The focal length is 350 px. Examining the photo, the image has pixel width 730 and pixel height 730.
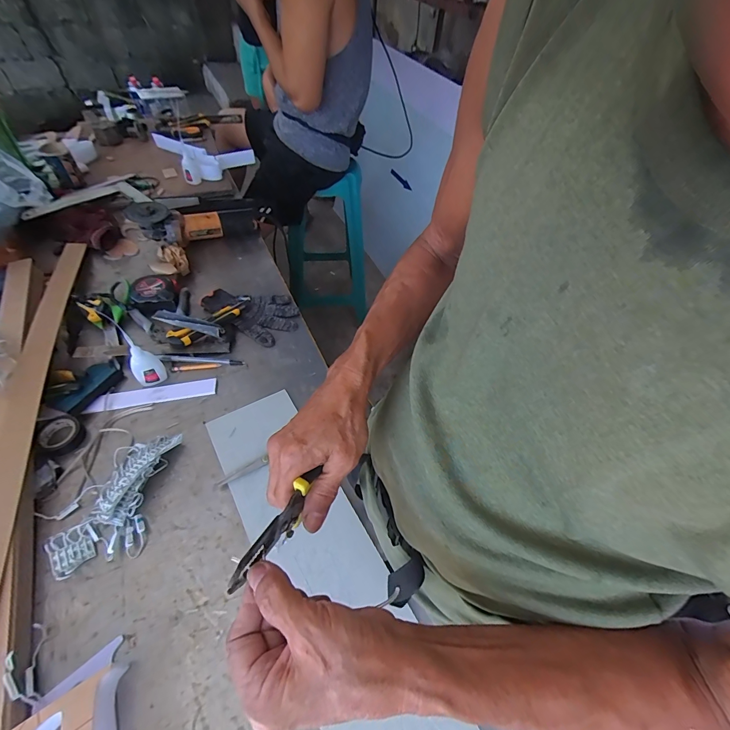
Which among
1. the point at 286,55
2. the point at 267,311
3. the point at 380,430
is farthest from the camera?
the point at 286,55

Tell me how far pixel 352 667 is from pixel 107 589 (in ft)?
1.293

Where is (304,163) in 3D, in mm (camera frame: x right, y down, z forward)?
(-192, -638, 1109)

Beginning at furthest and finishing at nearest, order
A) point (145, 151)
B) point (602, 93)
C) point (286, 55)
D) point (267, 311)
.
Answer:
point (145, 151) > point (286, 55) > point (267, 311) > point (602, 93)

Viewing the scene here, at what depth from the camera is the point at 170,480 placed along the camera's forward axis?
0.510 m

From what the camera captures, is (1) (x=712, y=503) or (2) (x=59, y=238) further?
(2) (x=59, y=238)

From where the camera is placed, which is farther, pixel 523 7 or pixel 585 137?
pixel 523 7

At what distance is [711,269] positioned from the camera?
12.9 centimetres

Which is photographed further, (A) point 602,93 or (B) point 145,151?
(B) point 145,151

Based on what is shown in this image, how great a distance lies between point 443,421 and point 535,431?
3.26 inches

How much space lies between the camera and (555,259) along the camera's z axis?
0.609ft

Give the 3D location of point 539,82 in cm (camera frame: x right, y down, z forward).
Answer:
(9.8, -15.9, 19.7)

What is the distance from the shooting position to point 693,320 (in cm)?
13.9

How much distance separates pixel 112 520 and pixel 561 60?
624 mm

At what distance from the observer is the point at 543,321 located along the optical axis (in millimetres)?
202

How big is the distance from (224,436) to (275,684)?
0.395 metres

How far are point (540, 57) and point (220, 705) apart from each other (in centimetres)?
60.9

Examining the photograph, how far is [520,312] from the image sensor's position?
0.702 ft

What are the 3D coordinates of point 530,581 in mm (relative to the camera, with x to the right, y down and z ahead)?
(121, 158, 257)

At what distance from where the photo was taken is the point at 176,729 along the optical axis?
356mm

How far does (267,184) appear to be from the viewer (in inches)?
42.67

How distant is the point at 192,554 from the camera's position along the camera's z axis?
0.453m

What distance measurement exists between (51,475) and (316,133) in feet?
3.660
